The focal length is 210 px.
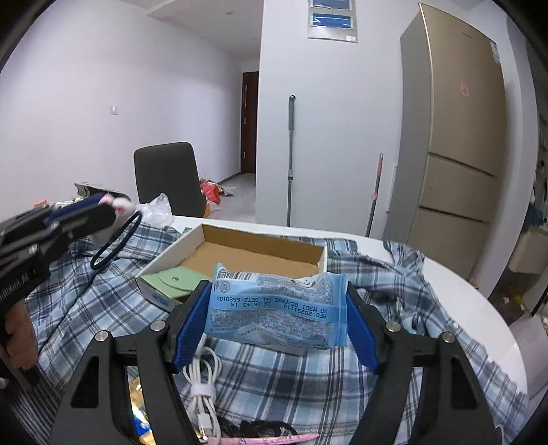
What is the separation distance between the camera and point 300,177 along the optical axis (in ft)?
4.50

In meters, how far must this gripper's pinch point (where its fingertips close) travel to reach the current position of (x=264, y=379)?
0.13

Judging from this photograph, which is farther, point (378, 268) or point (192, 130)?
point (192, 130)

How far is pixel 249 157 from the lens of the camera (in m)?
4.09

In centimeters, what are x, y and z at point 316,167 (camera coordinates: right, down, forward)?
(28.7, -39.9, 131.7)

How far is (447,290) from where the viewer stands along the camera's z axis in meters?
0.29

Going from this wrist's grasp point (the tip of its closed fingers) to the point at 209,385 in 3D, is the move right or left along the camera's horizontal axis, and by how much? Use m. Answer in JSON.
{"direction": "left", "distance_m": 0.058}

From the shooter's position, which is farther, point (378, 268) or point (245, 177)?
point (245, 177)

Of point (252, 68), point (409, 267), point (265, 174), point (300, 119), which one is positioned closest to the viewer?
point (409, 267)

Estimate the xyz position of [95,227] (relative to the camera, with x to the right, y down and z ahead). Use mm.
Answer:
(-122, -1, 106)

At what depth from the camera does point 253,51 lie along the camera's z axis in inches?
106.76

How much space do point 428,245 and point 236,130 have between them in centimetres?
382.3

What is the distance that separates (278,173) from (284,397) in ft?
4.45

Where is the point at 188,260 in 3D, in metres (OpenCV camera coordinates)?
(-0.151, 0.057, 0.352)

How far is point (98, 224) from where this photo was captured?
0.354ft

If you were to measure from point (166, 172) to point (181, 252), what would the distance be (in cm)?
83.7

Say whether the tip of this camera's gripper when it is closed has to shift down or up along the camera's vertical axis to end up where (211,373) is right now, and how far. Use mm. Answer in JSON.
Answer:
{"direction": "down", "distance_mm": 104}

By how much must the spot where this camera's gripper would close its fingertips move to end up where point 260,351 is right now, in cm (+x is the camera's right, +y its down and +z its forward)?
(-1.5, 10.3, 8.1)

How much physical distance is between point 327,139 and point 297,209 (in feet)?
1.73

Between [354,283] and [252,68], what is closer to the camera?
[354,283]

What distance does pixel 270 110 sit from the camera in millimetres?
1232

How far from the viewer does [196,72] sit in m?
2.14

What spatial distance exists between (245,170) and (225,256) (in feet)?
13.38

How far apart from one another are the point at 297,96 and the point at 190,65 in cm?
195.5

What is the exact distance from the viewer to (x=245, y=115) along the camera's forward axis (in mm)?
3736

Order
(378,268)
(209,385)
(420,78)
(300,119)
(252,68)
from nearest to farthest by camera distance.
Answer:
1. (209,385)
2. (378,268)
3. (420,78)
4. (300,119)
5. (252,68)

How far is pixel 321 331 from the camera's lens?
0.09 m
